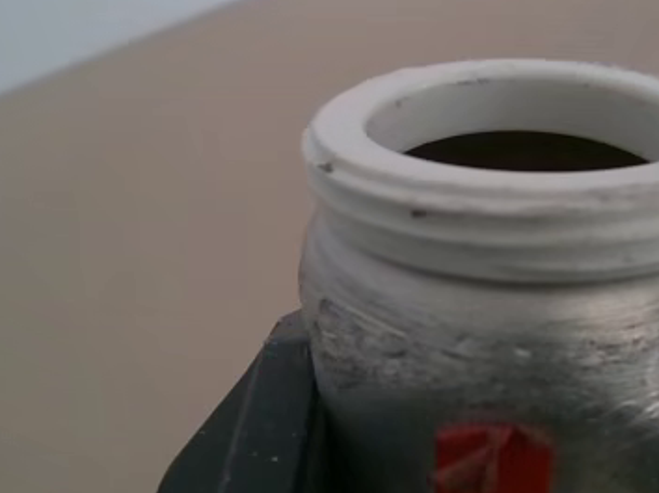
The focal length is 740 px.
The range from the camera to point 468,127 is seven centimetres.
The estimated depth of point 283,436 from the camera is six centimetres.
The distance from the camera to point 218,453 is six centimetres.
